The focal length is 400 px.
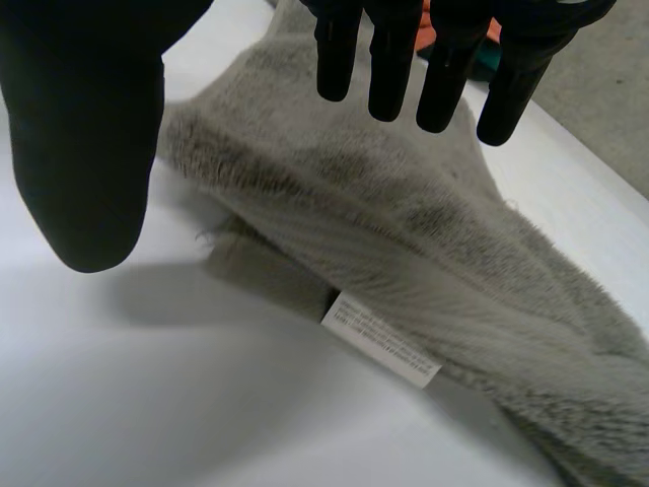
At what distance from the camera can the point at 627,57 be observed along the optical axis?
63.8cm

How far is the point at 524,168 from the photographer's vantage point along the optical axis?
1.315 feet

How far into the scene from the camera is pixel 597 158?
2.160 ft

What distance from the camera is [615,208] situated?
465 millimetres

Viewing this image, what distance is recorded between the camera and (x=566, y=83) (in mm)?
713

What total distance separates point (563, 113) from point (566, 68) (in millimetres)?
79

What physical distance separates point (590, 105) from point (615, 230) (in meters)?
0.396

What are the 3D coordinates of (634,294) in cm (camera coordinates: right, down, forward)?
(24.1, 4.2, 30.4)

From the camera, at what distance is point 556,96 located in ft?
2.389

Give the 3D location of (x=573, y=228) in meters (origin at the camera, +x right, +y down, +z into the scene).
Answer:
(0.219, -0.010, 0.344)

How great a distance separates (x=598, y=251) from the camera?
13.16 inches

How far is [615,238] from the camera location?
1.245ft

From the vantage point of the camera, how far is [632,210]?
19.66 inches

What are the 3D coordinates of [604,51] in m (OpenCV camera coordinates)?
(0.476, -0.317, 0.663)

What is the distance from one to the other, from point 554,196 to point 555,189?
0.076ft
